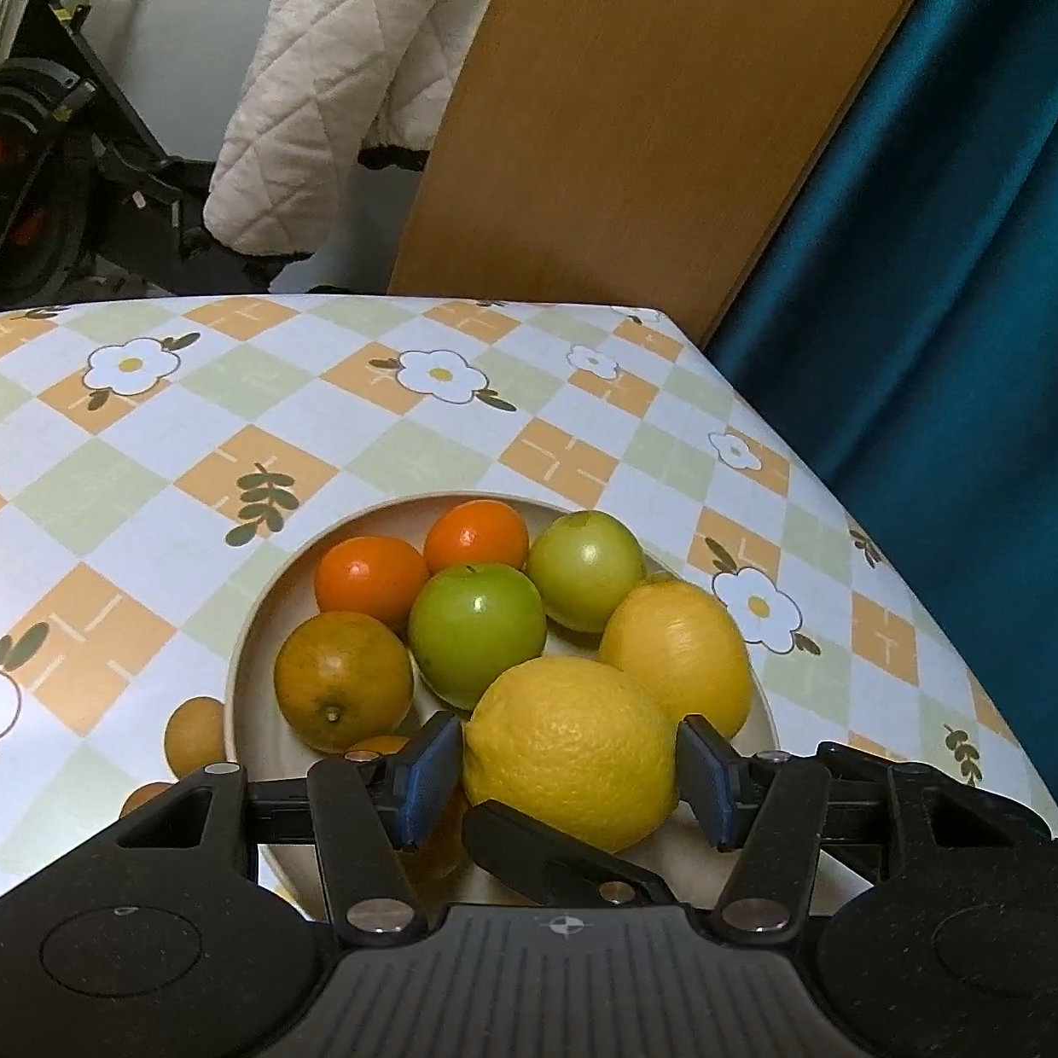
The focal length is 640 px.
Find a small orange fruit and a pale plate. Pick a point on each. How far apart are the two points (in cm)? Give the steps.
Small orange fruit: pixel (476, 529), depth ≈ 23.4 cm
Pale plate: pixel (263, 741), depth ≈ 17.4 cm
Gap in the image plane ≈ 8.9 cm
Depth gap = 23.4 - 17.4 = 6.0 cm
Total distance = √(gap in the image plane² + depth gap²) = √(8.9² + 6.0²) = 10.7 cm
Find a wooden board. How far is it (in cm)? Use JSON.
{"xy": [623, 152], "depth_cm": 45.5}
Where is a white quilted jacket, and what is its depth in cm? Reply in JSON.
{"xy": [343, 75], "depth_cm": 46.6}
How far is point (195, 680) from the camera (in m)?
0.190
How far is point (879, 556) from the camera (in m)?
0.418
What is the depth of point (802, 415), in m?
0.574
